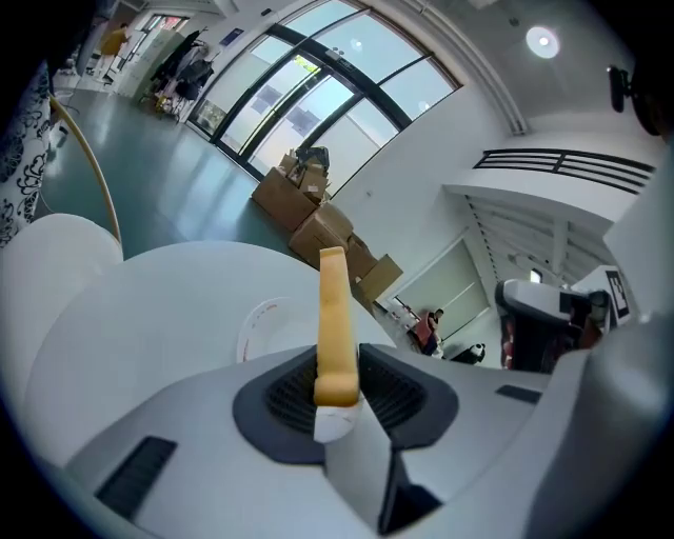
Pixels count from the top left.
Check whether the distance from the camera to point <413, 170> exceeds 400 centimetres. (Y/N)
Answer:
N.
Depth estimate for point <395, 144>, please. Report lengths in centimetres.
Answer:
Approx. 217.1 centimetres.
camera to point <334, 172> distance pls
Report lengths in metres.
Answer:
Approx. 2.572 metres.
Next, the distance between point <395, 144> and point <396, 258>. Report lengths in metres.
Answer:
Approx. 2.078 metres.
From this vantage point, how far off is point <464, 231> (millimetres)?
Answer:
Approx. 2811 millimetres.
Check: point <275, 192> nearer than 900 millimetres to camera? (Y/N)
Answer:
N.
